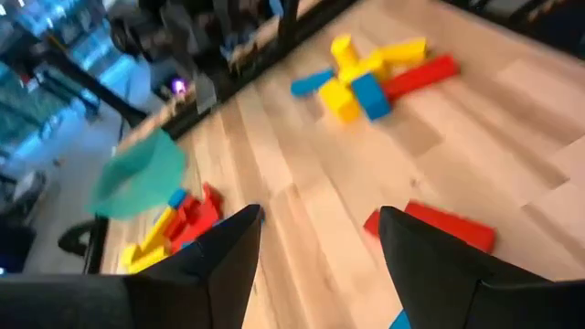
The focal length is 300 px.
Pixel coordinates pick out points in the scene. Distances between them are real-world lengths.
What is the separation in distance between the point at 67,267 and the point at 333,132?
269.8cm

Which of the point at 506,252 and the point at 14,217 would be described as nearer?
the point at 506,252

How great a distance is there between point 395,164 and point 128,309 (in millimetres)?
331

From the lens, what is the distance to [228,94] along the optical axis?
617 mm

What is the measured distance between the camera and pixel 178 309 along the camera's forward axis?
0.046 m

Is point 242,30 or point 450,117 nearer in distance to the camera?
point 450,117

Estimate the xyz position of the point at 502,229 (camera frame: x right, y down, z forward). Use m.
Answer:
(0.177, 0.053, 0.250)

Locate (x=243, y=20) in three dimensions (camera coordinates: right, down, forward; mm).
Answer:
(-71, -203, 407)

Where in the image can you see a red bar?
(446, 225)

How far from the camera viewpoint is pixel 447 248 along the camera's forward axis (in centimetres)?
7.1

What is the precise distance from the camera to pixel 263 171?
44.8cm

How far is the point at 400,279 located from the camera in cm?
8.9

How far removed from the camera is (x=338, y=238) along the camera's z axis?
0.326m

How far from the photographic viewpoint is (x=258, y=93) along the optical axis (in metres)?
0.575

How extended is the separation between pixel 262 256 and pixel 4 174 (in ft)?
15.641

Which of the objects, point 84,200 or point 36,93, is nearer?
point 84,200

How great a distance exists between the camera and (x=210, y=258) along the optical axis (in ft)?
0.215

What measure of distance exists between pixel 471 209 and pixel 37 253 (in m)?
3.509
